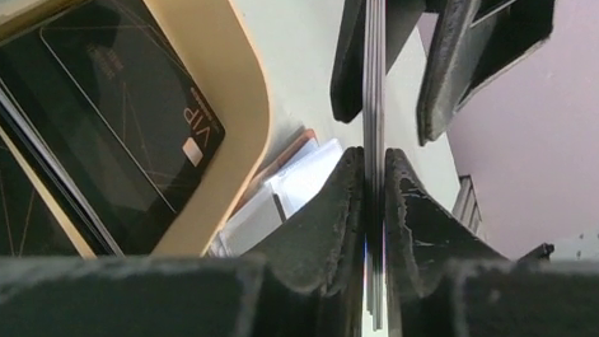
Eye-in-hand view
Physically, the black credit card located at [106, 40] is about 8.3 cm in length.
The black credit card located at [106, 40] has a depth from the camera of 20.1 cm.
